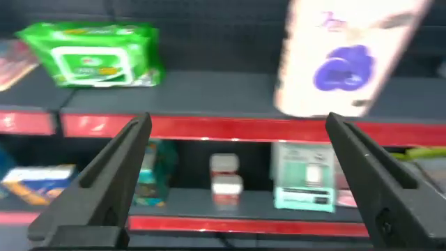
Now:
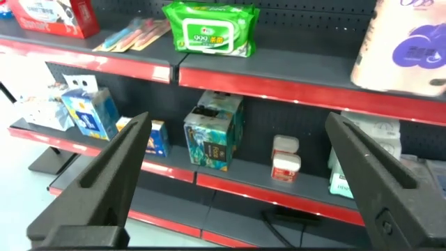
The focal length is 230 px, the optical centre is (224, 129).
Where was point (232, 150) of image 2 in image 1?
[167, 181]
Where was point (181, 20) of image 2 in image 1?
[51, 50]
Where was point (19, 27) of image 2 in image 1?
out of view
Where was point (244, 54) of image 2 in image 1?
[150, 83]
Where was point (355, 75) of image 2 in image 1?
[279, 102]
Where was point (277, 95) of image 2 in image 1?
[198, 134]
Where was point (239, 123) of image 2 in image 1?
[171, 149]
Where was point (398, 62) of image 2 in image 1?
[320, 86]
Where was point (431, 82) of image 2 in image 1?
[353, 104]
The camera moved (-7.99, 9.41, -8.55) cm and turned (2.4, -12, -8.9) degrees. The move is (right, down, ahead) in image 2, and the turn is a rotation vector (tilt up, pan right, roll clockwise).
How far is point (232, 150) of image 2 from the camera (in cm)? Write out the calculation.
Same point in image 1: (167, 181)
Lens distortion: small
With the camera's turn undone = (167, 181) rotated by (-2.4, 12, 8.9) degrees = (208, 184)
Shift in y = 184 - 150 = 34 px
Pixels from centre = 184 - 129 = 55 px
Depth = (focal length * move down - pixels from centre * move ahead) / shift = (230 * 9.41 - 55 * (-8.55)) / 34 = (2164.3 - (-470.25)) / 34 = 2634.55 / 34 = 77.5 cm
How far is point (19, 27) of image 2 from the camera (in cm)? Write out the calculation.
Same point in image 1: out of view, so can't triangulate
Depth by eye: about 67.9 cm
